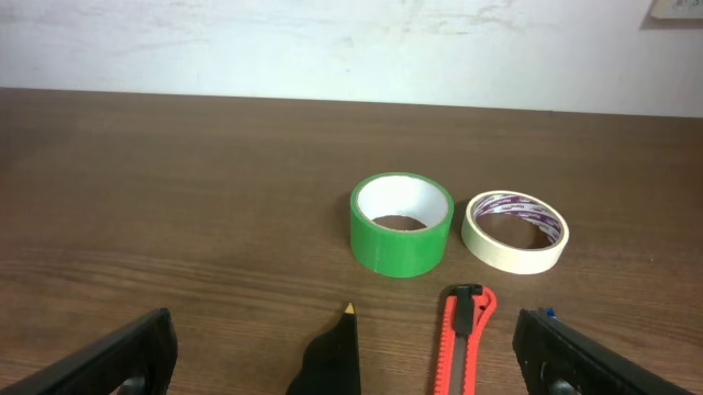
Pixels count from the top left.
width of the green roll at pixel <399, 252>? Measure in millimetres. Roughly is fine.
82 millimeters

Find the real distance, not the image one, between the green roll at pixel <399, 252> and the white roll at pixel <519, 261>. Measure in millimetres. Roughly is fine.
105 millimeters

